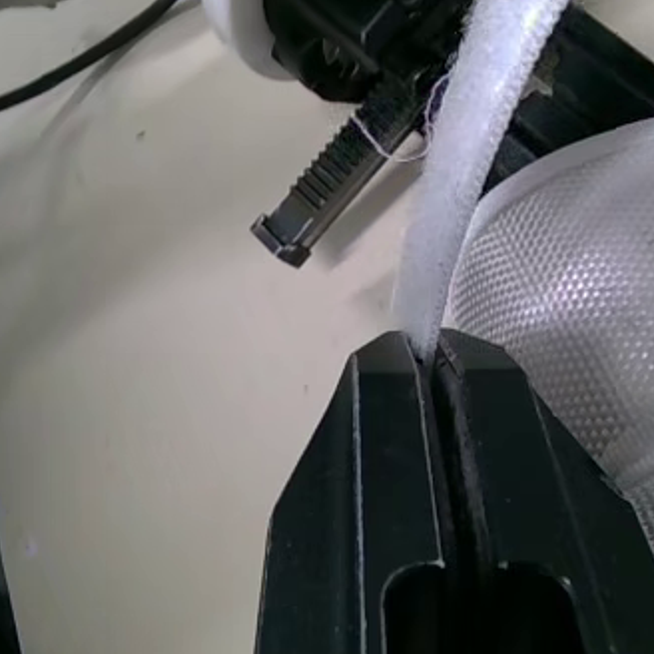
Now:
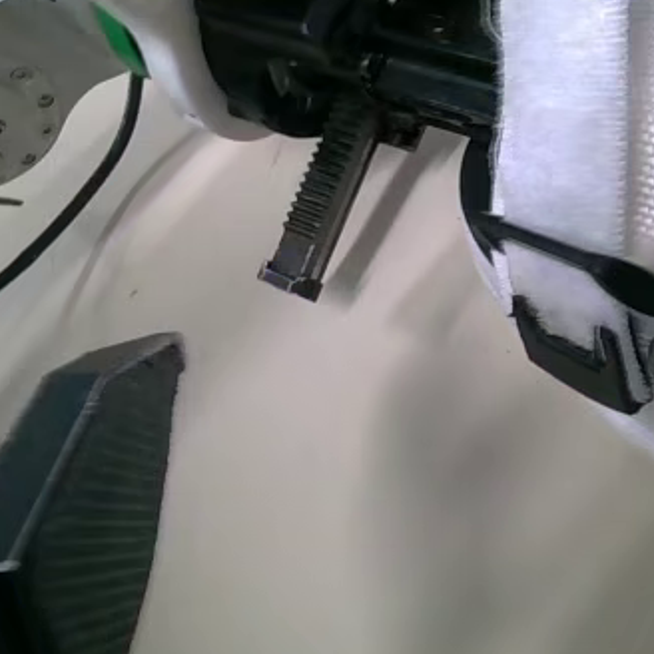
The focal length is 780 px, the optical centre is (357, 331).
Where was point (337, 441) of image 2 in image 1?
[268, 393]
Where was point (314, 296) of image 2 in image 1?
[298, 263]
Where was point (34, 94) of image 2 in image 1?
out of view
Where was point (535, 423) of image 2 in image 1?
hidden
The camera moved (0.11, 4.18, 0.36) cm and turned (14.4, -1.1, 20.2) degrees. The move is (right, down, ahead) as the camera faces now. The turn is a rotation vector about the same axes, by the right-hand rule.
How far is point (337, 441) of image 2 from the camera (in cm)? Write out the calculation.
Match in image 1: (268, 393)
Lens distortion: small
Without the rotation = (268, 393) rotated by (-14.4, 1.1, -20.2) degrees = (342, 621)
Shift in y = 621 - 441 = 180 px
Pixels from centre = 621 - 331 = 290 px
Depth = (focal length * move down - pixels from centre * move ahead) / shift = (780 * 4.18 - 290 * 0.36) / 180 = (3260.4 - 104.4) / 180 = 3156 / 180 = 17.5 cm
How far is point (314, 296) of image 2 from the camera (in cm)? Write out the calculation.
Match in image 1: (298, 263)
Lens distortion: small
Without the rotation = (298, 263) rotated by (-14.4, 1.1, -20.2) degrees = (327, 479)
Shift in y = 479 - 296 = 183 px
Pixels from centre = 479 - 331 = 148 px
Depth = (focal length * move down - pixels from centre * move ahead) / shift = (780 * 4.18 - 148 * 0.36) / 183 = (3260.4 - 53.28) / 183 = 3207.12 / 183 = 17.5 cm
